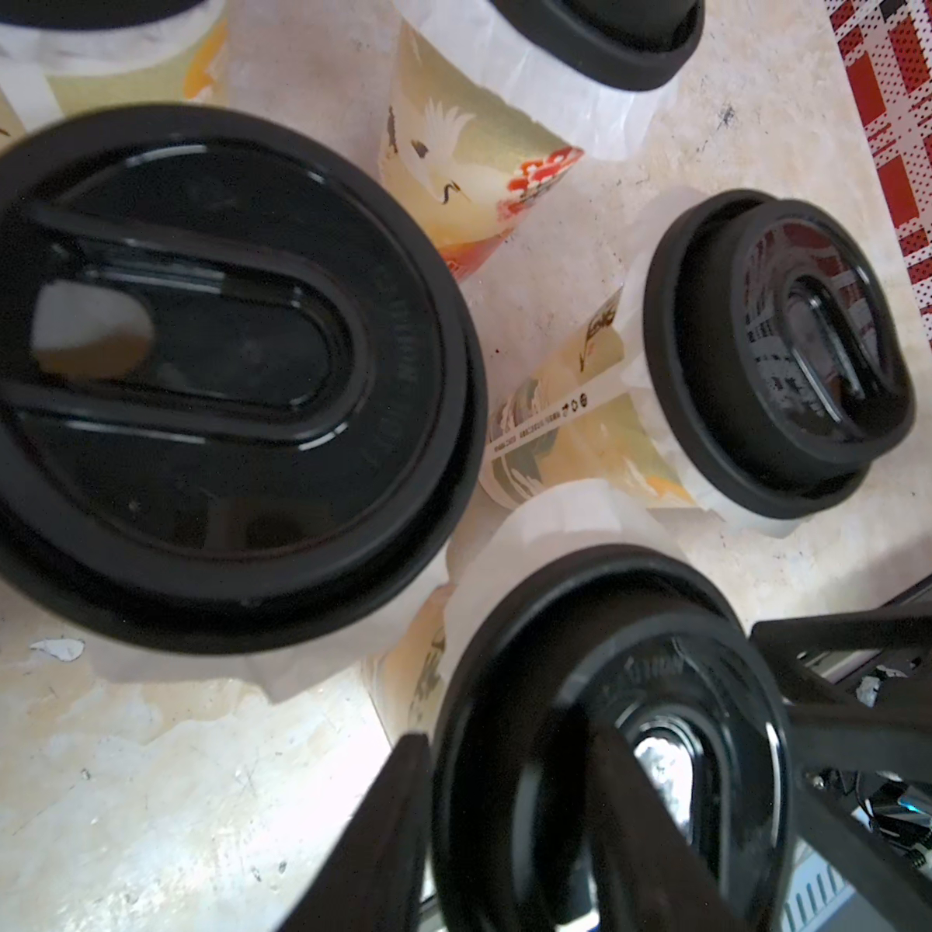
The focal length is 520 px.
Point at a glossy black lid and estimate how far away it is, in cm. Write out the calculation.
Position in the image: (773, 351)
Opposite edges: (718, 195), (827, 506)
Size in pixels = sqrt((827 - 718)**2 + (506 - 195)**2) = 330 px
Actual size ~ 8.6 cm
Distance from the camera = focal length * actual size / size in pixels = 520 * 8.6 / 330 = 13.6 cm
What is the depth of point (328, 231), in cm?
8.7
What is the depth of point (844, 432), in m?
0.137
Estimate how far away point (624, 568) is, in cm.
10.5
